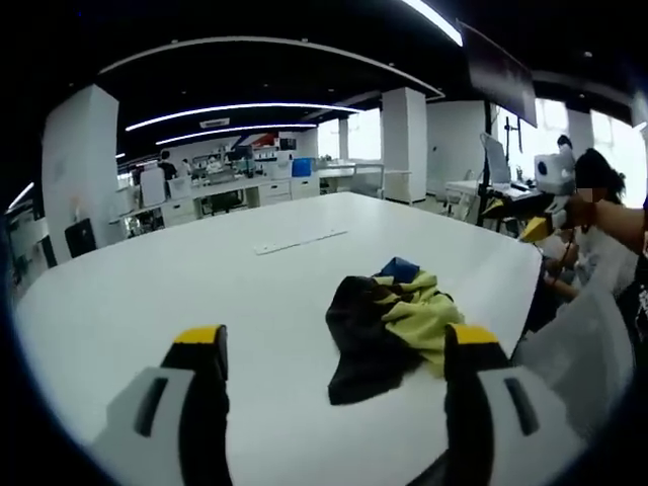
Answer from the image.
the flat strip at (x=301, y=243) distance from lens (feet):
2.0
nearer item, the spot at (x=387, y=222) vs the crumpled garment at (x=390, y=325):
crumpled garment at (x=390, y=325)
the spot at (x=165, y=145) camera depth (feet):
15.6
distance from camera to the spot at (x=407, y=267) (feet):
1.1
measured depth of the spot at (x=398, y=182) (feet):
13.1
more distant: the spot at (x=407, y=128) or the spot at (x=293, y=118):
spot at (x=293, y=118)
